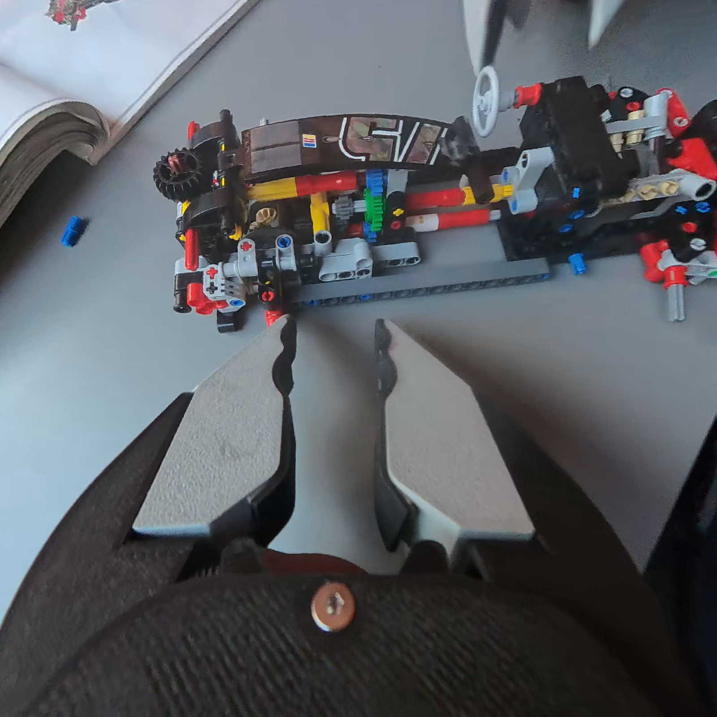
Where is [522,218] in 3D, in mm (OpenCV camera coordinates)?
(70, -61, 161)

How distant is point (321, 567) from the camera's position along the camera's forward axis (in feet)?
0.453

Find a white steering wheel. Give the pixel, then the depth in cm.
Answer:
[486,104], 15.0 cm

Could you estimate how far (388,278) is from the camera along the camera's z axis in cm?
16.6

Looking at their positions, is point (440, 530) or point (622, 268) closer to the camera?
point (440, 530)

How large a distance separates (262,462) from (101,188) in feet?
0.677

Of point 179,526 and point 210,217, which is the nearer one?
point 179,526

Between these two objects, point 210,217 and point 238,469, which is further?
point 210,217

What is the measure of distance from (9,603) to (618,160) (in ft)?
0.927

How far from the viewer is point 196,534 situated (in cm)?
6.1

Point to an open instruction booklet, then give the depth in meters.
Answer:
[46,18], 0.227 meters

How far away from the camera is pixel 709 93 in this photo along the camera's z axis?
0.204 meters

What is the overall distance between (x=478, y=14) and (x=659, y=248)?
12.5 cm

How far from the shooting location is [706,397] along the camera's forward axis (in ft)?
0.514

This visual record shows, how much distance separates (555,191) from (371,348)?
0.094 meters

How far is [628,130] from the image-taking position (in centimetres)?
15.4

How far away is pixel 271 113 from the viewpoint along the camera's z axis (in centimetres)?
20.6

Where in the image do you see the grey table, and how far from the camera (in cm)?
(46, 413), 15.5 cm

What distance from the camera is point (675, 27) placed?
21.9cm

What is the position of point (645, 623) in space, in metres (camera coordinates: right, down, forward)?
(0.041, 0.038, 0.055)
